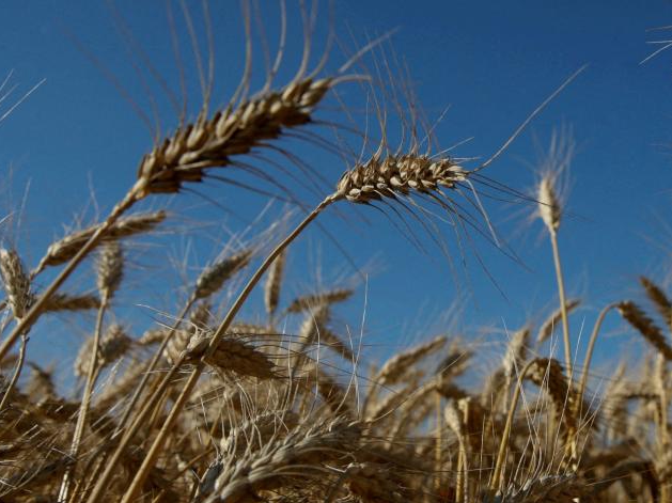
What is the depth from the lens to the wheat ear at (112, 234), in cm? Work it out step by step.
Opposite edges: (41, 261), (166, 213)
Actual size across the line of sight ≈ 8.2 cm
Size in the image = √((166 − 41)² + (261 − 213)²) = 134 px
Focal length ≈ 1490 px
Depth = focal length × actual size ÷ size in the image = 1490 × 8.2 ÷ 134 = 91.2 cm
